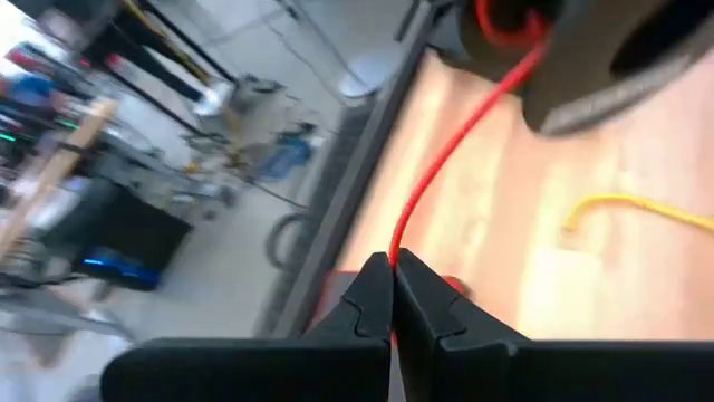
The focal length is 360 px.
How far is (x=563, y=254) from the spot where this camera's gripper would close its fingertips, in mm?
206

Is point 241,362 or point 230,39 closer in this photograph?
point 241,362

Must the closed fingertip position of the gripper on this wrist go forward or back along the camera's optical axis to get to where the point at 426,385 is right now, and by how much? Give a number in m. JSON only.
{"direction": "back", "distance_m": 0.041}

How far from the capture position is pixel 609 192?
26.3 centimetres

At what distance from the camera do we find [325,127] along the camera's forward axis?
6.324 ft

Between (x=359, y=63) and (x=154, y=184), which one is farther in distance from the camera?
(x=154, y=184)

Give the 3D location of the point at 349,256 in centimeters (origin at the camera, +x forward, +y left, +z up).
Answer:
(37.9, 1.1, -5.4)

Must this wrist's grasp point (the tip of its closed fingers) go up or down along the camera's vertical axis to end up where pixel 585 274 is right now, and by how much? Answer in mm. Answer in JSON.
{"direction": "down", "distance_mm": 29}

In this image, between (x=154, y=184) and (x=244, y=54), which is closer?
(x=154, y=184)

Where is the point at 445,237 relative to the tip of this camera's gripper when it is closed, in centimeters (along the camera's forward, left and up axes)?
(21.5, -6.7, -1.0)

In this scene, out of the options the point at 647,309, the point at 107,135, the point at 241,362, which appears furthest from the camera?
the point at 107,135

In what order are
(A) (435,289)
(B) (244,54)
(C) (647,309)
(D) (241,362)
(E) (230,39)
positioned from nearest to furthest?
(D) (241,362)
(A) (435,289)
(C) (647,309)
(B) (244,54)
(E) (230,39)

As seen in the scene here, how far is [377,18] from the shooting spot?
7.145ft

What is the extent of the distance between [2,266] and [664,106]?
8.292 feet

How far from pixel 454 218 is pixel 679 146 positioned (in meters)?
0.17

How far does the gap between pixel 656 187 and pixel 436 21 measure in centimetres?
33.8

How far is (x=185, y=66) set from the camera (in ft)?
8.46

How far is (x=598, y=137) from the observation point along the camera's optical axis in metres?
0.29

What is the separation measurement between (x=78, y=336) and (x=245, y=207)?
159.3cm

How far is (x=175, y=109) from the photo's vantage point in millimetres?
2779

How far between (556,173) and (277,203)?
1671mm

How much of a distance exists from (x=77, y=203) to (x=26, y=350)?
5.816ft

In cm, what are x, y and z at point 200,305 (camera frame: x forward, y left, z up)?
(181.0, 80.3, -50.7)

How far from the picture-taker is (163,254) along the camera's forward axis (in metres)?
2.15

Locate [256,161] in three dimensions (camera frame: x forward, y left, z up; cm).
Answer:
(219.9, 63.2, 26.3)

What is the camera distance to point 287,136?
212.0cm

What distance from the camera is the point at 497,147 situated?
13.39 inches
